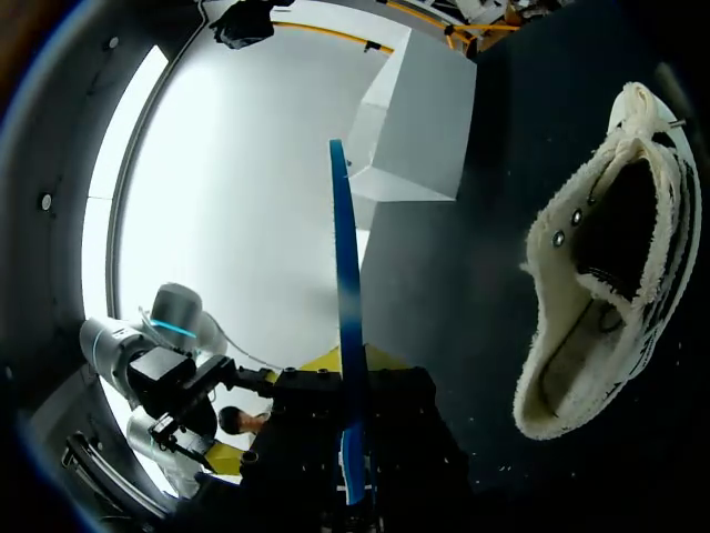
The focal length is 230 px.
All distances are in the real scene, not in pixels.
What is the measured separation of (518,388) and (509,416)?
73 mm

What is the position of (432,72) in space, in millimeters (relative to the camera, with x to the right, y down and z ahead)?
(121, -304, 267)

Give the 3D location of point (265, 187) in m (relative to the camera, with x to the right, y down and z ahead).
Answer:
(-0.587, -0.496, 1.390)

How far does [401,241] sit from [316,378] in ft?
1.420

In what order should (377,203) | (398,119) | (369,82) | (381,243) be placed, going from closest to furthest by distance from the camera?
(398,119) < (381,243) < (377,203) < (369,82)

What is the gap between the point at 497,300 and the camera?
216 mm

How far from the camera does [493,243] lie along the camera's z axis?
0.239m

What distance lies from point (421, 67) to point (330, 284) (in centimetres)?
141.7

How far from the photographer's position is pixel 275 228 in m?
1.445

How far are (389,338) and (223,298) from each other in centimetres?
141.3

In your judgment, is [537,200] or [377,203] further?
[377,203]

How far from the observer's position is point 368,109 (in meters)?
0.593

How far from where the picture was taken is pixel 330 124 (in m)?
1.405

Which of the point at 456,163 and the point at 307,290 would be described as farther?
the point at 307,290

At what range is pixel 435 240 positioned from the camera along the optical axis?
14.22 inches

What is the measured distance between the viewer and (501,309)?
207mm

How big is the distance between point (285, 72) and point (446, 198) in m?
1.738

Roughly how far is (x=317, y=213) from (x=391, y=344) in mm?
1205

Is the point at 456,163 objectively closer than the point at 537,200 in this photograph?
No

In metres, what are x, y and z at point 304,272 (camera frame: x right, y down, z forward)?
(-0.340, 0.060, 1.526)

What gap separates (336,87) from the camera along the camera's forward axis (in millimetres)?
1357

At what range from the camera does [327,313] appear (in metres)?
1.601

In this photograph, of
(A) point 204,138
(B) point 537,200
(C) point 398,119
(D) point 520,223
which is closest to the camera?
(B) point 537,200
